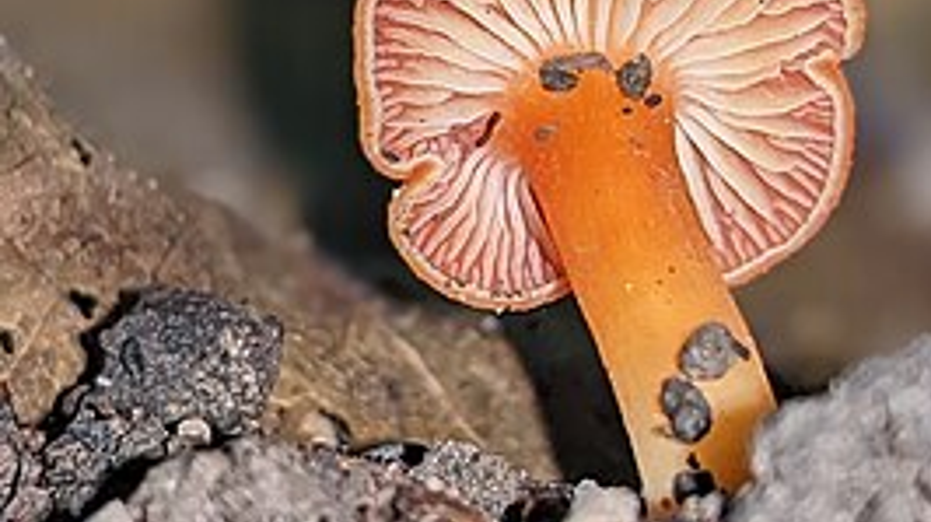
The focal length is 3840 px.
How far is the mushroom seen at (617, 110) from where the picture was taken? In inches, please.
7
distance from camera to the mushroom stem? In inches, please.
7
